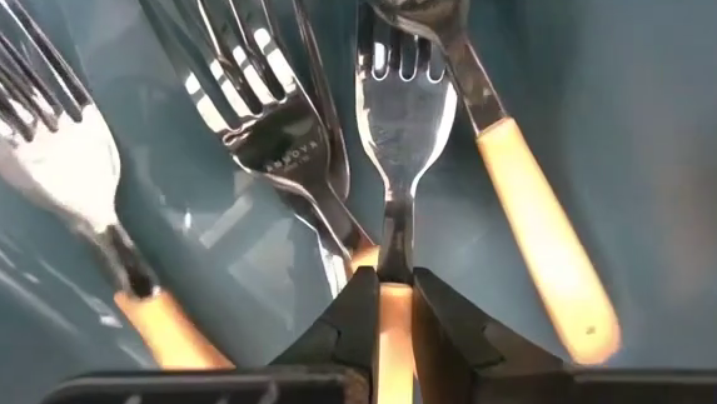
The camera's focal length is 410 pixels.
Quick one: depth of the spot at (x=10, y=45)?
[A] 20.9 cm [B] 14.6 cm [C] 10.2 cm

C

depth from camera for the spot at (x=632, y=101)
[A] 12.4 cm [B] 8.8 cm

A

Camera-to-spot at (x=109, y=325) range?
[A] 13.3 cm [B] 8.6 cm

A

Can you measure the spot at (x=511, y=210) to the spot at (x=10, y=45)?
[A] 14.1 cm [B] 38.7 cm [C] 23.4 cm [D] 8.5 cm

A

Depth of the spot at (x=511, y=210) from the viewer?
[A] 51.2 cm [B] 19.6 cm [C] 12.1 cm [D] 31.6 cm

C

